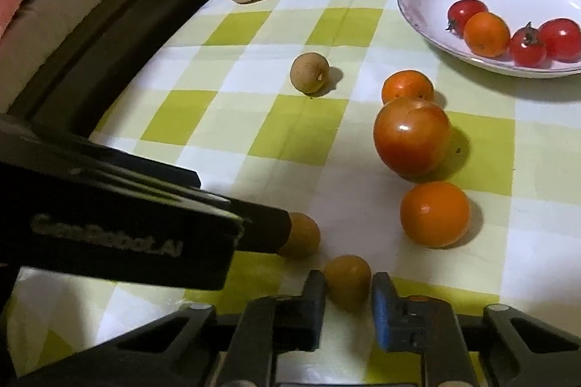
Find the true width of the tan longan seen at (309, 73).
Roughly 1.2 inches.
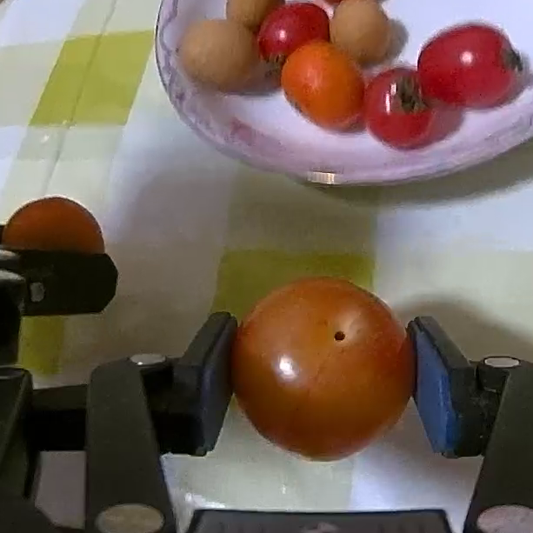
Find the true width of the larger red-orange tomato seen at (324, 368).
Roughly 1.4 inches.
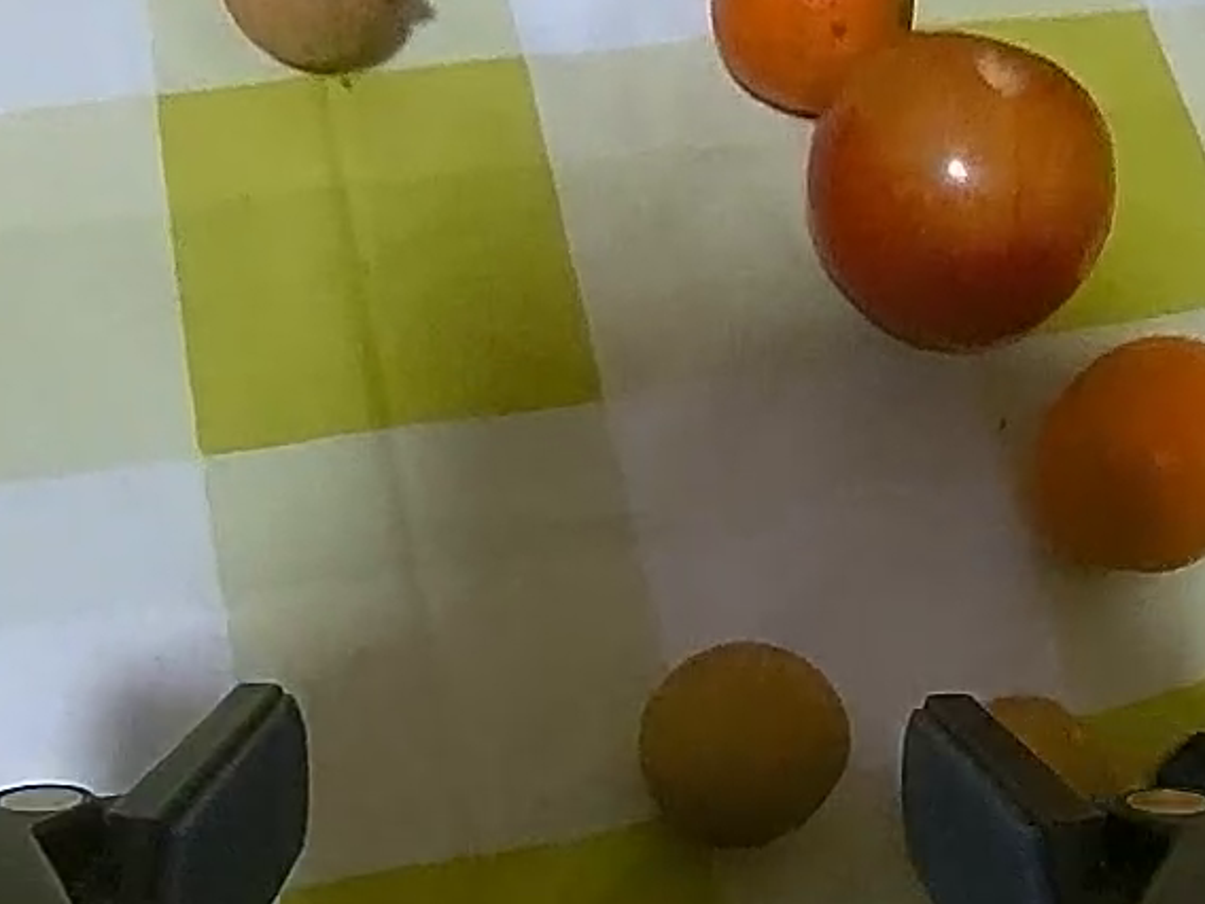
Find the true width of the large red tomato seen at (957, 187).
Roughly 1.7 inches.
